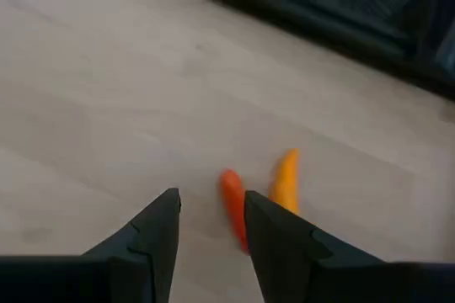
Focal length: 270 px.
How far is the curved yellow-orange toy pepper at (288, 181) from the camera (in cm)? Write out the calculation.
True span ≈ 1.4 cm
Opposite edges: (274, 181), (297, 181)
Span in the image = 297 − 274 = 23 px
Depth = focal length × true span / span in the image = 270 × 1.4 / 23 = 16.4 cm
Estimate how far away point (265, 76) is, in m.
0.190
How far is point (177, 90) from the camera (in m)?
0.186
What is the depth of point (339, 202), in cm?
17.8
